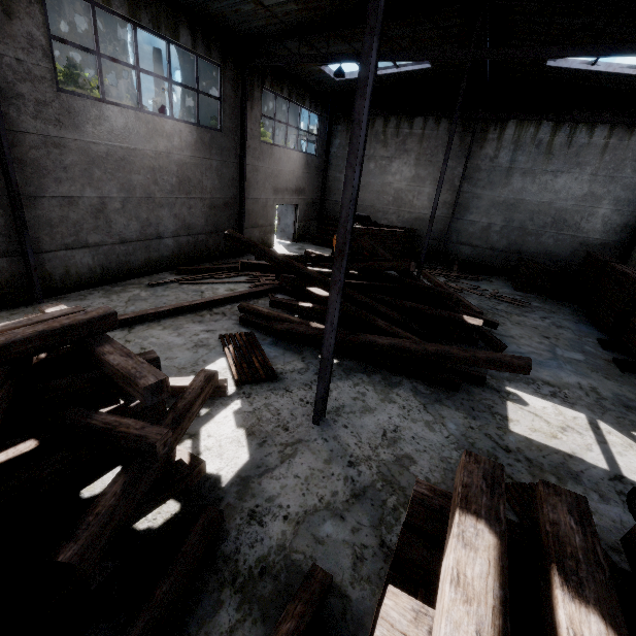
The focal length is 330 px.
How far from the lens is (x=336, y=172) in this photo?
20111 mm

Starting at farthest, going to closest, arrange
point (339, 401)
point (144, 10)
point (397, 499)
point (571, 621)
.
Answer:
point (144, 10)
point (339, 401)
point (397, 499)
point (571, 621)

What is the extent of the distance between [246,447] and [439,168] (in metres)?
17.9

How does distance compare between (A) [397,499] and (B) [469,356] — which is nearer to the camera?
(A) [397,499]

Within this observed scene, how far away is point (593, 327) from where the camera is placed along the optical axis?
1139 centimetres

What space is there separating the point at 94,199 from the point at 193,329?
477 cm

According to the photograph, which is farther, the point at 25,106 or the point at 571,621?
the point at 25,106

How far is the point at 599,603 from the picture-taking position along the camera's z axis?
4.84ft

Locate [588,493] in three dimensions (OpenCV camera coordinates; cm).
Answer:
(380, 247, 465)

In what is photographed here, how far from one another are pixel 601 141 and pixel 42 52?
2006cm

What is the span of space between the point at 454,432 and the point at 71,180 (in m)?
10.5

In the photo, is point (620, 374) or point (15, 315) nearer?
point (15, 315)

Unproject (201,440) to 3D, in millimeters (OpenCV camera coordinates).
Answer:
(-1675, 1761, 4728)

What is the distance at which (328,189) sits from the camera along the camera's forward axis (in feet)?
67.7

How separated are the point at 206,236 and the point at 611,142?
58.7ft

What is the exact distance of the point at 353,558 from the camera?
3481mm

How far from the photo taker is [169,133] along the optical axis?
10413mm

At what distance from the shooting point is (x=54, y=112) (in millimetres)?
7662

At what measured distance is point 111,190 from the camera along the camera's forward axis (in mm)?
9290

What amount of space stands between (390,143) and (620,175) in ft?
34.9

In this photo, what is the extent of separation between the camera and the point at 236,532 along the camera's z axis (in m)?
3.59

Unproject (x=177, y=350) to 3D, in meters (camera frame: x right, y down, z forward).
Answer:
(-2.94, 0.69, 6.90)

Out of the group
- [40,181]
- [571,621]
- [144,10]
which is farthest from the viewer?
[144,10]
